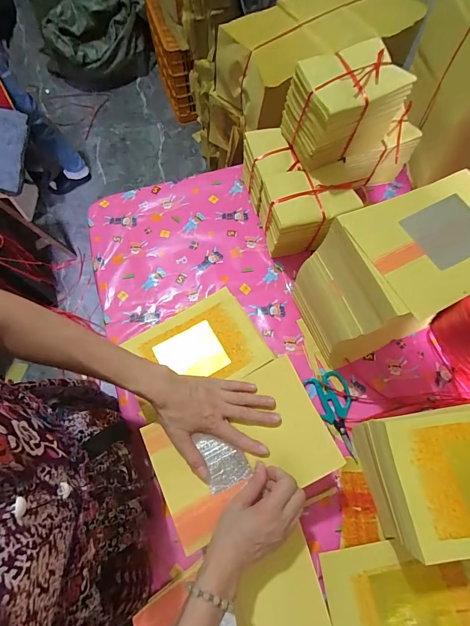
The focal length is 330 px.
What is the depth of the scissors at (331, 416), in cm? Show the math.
Opposite edges: (310, 377), (355, 459)
Actual size across the view ≈ 17.0 cm
Size in pixels = √((355 − 310)² + (459 − 377)²) = 94 px
Distance from the camera = focal length × actual size / size in pixels = 330 × 17.0 / 94 = 59.7 cm
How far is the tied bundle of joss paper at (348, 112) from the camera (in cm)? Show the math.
Opposite edges: (280, 126), (416, 79)
Actual size across the view ≈ 25.9 cm
Size in pixels = √((416 − 280)² + (126 − 79)²) = 144 px
Distance from the camera = focal length × actual size / size in pixels = 330 × 25.9 / 144 = 59.4 cm
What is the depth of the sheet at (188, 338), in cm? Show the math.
Opposite edges: (121, 345), (227, 288)
Actual size across the view ≈ 20.8 cm
Size in pixels = √((227 − 121)² + (345 − 288)²) = 120 px
Distance from the camera = focal length × actual size / size in pixels = 330 × 20.8 / 120 = 57.2 cm
